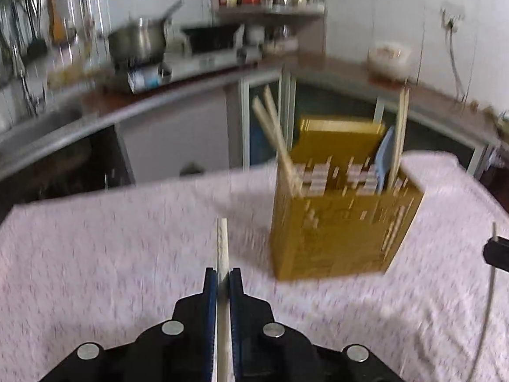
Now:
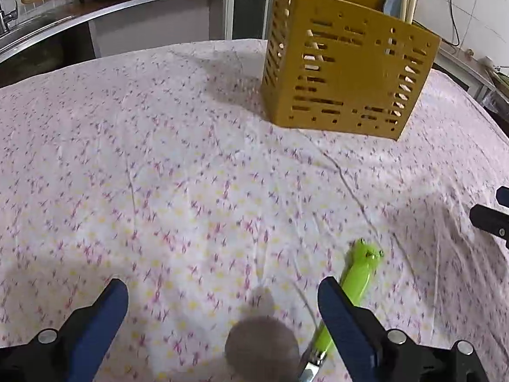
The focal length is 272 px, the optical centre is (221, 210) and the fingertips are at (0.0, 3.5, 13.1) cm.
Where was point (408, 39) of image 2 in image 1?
[391, 204]
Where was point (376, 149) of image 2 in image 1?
[362, 291]
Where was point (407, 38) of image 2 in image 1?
[391, 204]
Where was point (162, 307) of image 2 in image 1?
out of view
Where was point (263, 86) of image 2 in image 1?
[271, 239]
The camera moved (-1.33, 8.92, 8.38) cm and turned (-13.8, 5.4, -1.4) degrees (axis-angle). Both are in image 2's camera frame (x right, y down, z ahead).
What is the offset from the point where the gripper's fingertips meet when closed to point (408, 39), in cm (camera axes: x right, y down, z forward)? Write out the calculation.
In image 1: (391, 204)
Lens distortion: too large to triangulate
Depth ≈ 15.6 cm
Right of the camera ≈ 16.0 cm
Down from the camera ≈ -14.7 cm
From the fingertips = (right, down, depth) - fingertips = (16.0, -14.7, 15.6) - (0.0, 3.5, 13.1) = (16.0, -18.2, 2.5) cm
If I closed now, would that point be between the fingertips? no
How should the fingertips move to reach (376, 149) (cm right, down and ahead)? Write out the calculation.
In image 1: (362, 291)
Lens distortion: too large to triangulate
Depth ≈ 23.3 cm
Right of the camera ≈ 15.4 cm
Down from the camera ≈ -6.1 cm
From the fingertips = (right, down, depth) - fingertips = (15.4, -6.1, 23.3) - (0.0, 3.5, 13.1) = (15.4, -9.6, 10.2) cm
If I closed now, would that point be between the fingertips? no
